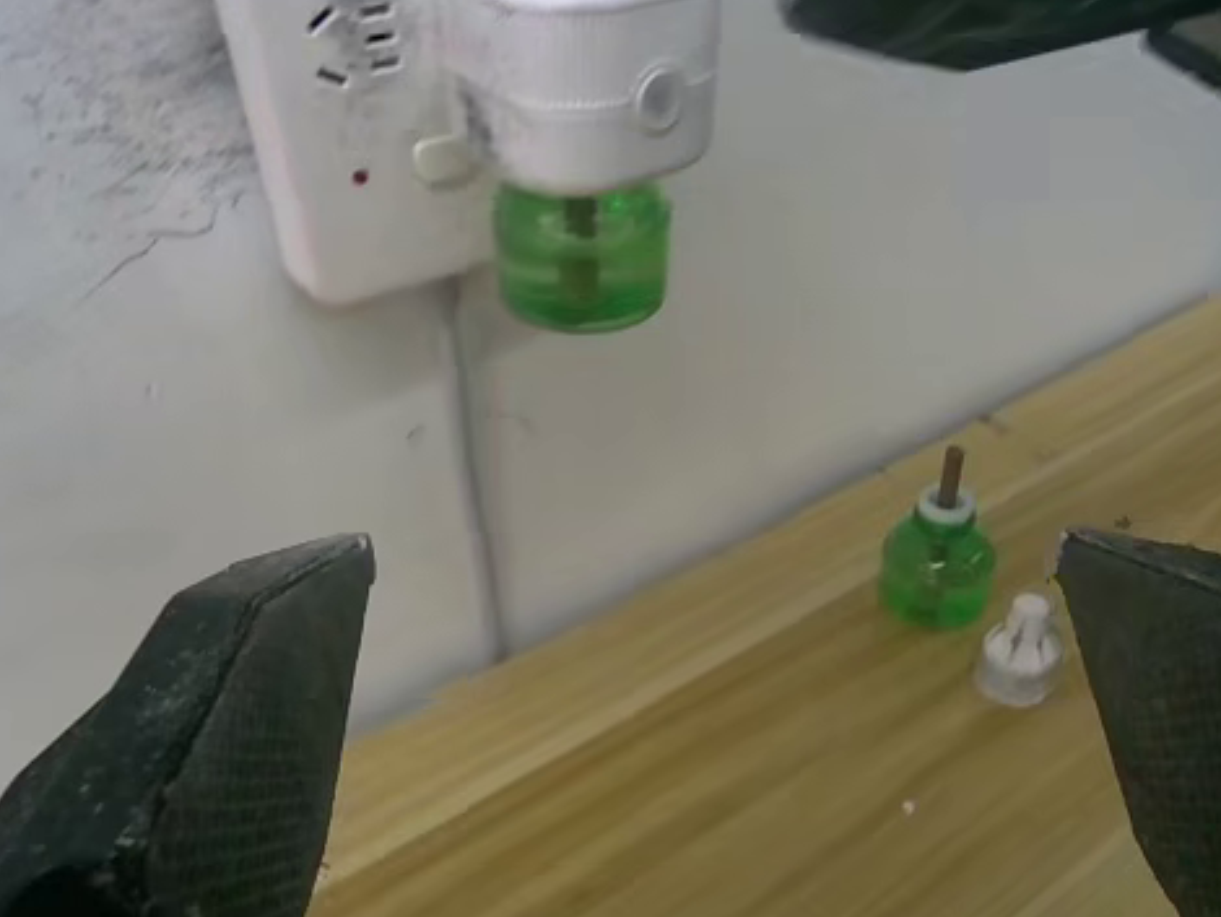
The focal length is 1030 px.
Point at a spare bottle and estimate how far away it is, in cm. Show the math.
Location: (939, 562)
Endpoints: (936, 484), (936, 629)
Size in pixels = 629 - 484 = 145 px
Real size: about 5.9 cm
Distance from the camera = focal length * real size / size in pixels = 1030 * 5.9 / 145 = 41.9 cm
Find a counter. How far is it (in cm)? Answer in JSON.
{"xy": [661, 855], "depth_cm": 34.1}
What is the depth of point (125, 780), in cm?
6.2
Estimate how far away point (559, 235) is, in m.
0.23
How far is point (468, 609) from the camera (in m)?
0.40
